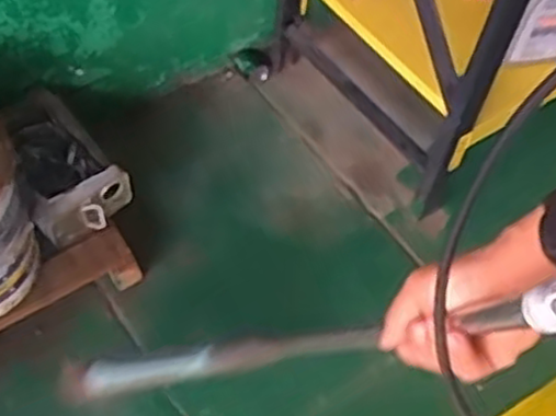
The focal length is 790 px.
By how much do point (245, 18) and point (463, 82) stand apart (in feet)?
1.65

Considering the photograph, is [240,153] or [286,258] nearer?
[286,258]

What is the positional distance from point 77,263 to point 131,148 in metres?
0.33

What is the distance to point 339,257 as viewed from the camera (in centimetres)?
151.2

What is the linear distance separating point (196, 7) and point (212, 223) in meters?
0.42

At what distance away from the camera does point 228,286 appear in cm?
146.2

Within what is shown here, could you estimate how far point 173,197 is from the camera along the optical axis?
61.38 inches

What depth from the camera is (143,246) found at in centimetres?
145.6

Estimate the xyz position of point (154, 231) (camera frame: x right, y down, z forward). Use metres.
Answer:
(-0.240, 0.046, 1.513)

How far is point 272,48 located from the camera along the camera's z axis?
1.75m

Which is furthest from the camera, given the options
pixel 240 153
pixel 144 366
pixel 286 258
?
pixel 240 153

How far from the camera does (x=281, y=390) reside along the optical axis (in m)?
1.32

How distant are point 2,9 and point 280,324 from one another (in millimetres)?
754

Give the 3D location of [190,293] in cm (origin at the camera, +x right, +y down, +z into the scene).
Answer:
(-16.2, 15.9, 144.7)

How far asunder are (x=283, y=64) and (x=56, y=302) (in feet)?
2.36

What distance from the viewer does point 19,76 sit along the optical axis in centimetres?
138.2

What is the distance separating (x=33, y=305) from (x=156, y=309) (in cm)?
22.5

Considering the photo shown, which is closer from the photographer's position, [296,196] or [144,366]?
[144,366]

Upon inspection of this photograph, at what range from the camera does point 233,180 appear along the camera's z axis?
1.62 meters

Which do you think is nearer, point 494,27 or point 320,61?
point 494,27

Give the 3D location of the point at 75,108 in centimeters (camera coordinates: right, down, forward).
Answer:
(-39.6, -19.4, 150.8)

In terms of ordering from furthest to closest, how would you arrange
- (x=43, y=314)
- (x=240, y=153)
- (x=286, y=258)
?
(x=240, y=153), (x=286, y=258), (x=43, y=314)

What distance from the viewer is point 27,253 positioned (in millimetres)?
1264
